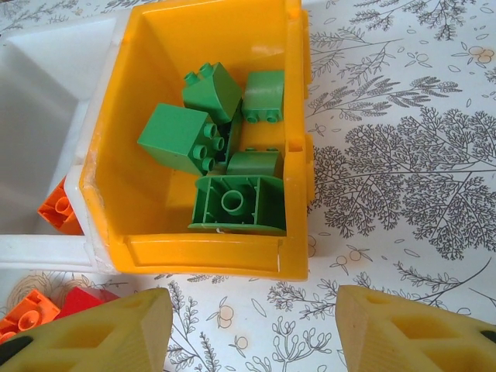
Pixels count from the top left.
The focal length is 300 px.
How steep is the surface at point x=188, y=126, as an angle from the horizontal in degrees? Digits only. 2
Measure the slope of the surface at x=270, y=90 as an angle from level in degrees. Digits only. 4
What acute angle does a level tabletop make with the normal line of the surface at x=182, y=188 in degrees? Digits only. 89
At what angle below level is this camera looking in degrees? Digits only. 63
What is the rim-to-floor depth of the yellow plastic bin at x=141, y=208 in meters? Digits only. 0.08
